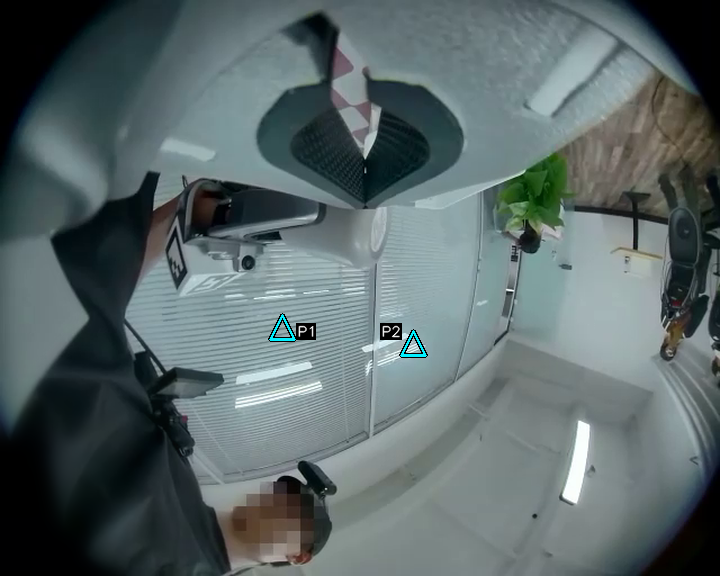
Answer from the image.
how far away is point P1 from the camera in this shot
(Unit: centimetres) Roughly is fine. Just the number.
66
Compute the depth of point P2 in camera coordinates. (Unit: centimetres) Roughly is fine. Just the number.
113
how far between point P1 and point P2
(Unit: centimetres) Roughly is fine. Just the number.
85
